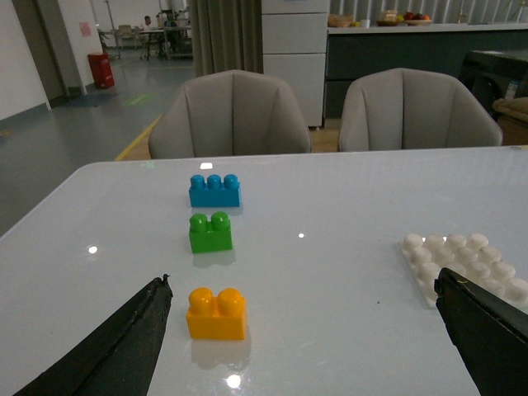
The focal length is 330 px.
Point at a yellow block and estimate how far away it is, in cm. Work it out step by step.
Position in the image: (216, 313)
Opposite edges: (186, 314), (246, 314)
Apparent size = 246 - 186 = 60 px
Physical size ~ 6.7 cm
Depth = focal length * physical size / apparent size = 330 * 6.7 / 60 = 36.9 cm
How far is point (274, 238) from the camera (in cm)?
55.8
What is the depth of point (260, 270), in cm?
48.8
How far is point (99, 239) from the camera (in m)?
0.57
